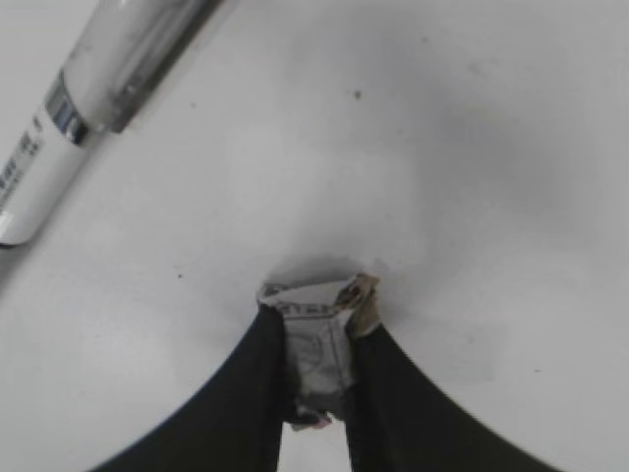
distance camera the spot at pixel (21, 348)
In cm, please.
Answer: 13.4 cm.
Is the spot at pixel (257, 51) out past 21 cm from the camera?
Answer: No.
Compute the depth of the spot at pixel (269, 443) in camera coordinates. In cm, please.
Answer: 8.0 cm.
